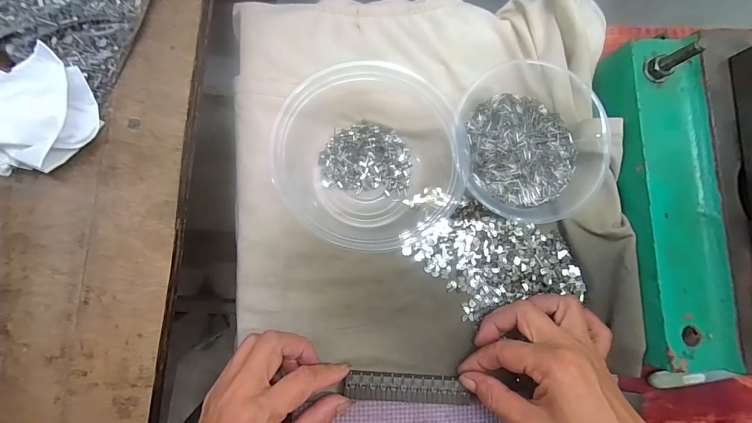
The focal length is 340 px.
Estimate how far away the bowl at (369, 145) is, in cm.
25.8
